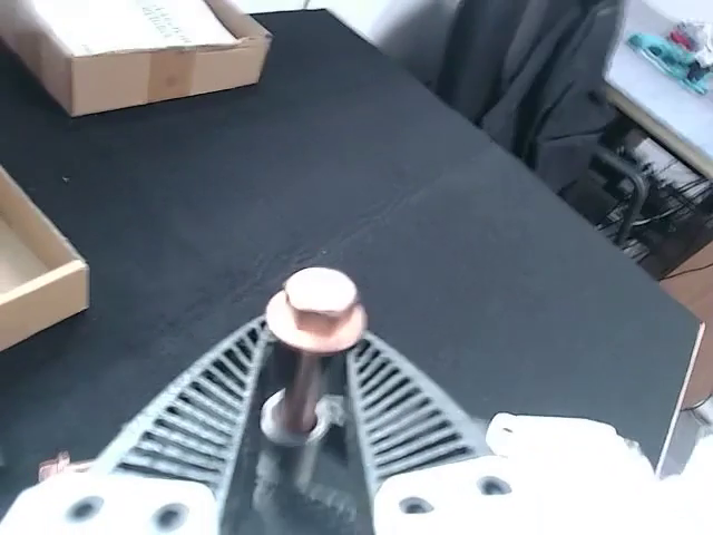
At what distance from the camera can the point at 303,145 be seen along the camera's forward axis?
1.477 feet

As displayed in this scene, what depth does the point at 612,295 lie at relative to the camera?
47.4 cm

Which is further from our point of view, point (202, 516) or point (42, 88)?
point (42, 88)

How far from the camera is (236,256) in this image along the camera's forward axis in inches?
14.00

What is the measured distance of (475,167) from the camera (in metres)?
0.523

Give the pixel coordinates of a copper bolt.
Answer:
(319, 308)

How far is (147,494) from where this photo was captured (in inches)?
2.78

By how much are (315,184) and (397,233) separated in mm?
80

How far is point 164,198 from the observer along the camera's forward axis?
36.6cm

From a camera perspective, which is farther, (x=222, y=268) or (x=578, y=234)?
(x=578, y=234)

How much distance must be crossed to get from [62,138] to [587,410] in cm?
43.6

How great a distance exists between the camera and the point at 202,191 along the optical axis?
0.382 metres

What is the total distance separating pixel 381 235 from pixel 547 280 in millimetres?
160

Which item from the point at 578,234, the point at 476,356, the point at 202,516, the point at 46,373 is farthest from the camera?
the point at 578,234

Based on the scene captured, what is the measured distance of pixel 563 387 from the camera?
384mm

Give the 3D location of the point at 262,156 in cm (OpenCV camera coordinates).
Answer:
(-7.2, -8.5, 42.5)

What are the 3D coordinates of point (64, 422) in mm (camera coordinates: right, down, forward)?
(-144, 84, 258)

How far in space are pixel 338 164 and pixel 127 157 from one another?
17.1 cm
